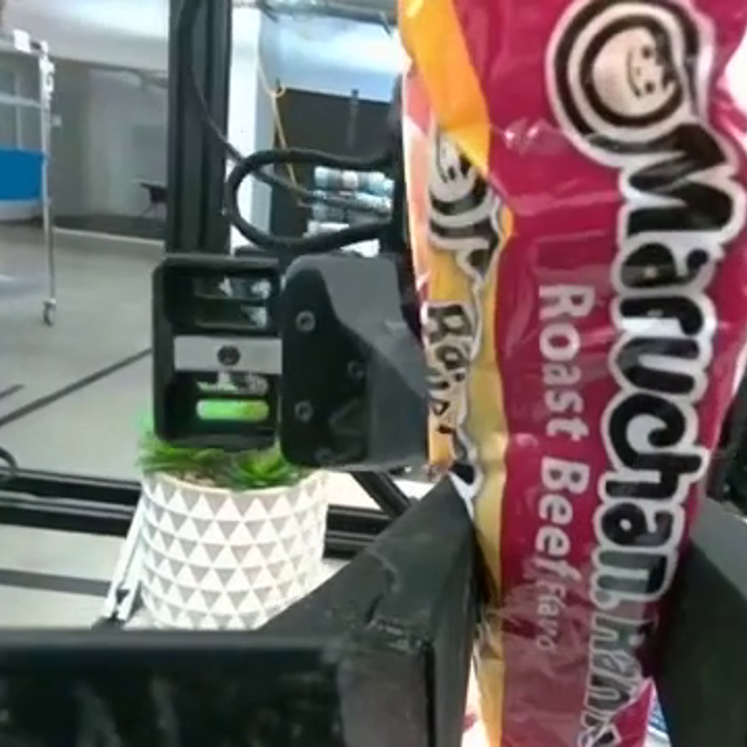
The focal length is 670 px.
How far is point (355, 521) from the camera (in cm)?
64.2
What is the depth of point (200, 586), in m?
0.448
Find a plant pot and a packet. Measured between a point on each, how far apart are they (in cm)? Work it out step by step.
Plant pot: pixel (231, 548), depth: about 44.3 cm
Packet: pixel (594, 158), depth: about 5.7 cm
Gap across the image: about 21.7 cm
Depth gap = 44.3 - 5.7 = 38.6 cm
Distance = sqrt(gap across the image^2 + depth gap^2) = sqrt(21.7^2 + 38.6^2) = 44.3 cm
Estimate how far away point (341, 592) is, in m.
0.064
